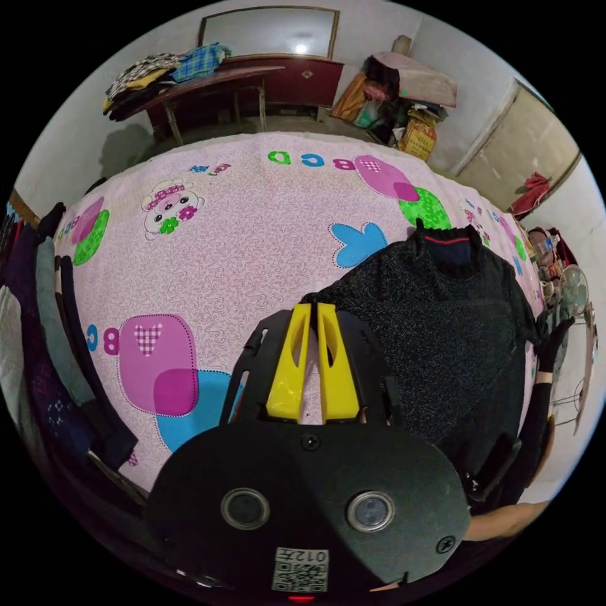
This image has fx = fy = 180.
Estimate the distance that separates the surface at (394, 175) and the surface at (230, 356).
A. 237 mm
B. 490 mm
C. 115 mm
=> B. 490 mm
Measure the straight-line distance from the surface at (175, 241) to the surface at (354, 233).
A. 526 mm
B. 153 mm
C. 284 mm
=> C. 284 mm
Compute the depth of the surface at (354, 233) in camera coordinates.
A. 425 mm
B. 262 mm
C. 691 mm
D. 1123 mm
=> B. 262 mm
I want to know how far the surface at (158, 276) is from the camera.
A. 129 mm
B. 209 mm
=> B. 209 mm
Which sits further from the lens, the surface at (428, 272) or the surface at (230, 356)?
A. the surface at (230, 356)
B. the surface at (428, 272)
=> B. the surface at (428, 272)
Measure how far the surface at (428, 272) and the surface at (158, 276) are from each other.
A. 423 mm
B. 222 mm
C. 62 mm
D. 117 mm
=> A. 423 mm
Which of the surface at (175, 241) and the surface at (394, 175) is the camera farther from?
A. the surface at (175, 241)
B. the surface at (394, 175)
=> B. the surface at (394, 175)
